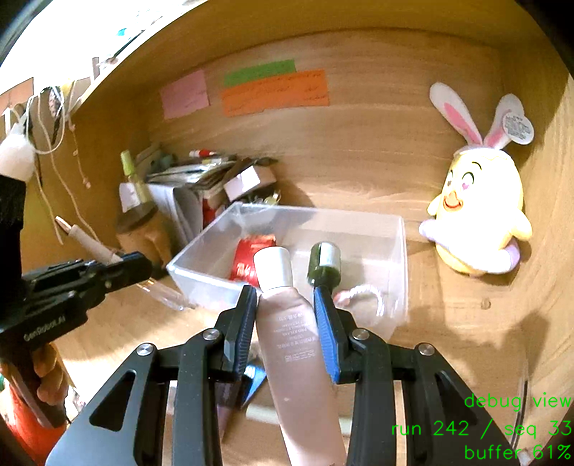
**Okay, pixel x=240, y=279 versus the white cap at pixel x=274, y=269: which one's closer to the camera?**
The white cap at pixel x=274, y=269

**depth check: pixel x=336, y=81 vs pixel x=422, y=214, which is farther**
Pixel x=422, y=214

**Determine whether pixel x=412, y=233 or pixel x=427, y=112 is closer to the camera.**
Pixel x=427, y=112

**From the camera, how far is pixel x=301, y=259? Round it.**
34 cm

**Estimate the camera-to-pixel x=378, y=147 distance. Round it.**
32 cm

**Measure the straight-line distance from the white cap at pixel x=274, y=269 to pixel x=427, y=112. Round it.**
34 cm

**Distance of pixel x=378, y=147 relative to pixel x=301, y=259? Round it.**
23 cm

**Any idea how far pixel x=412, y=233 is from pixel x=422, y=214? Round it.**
5 cm

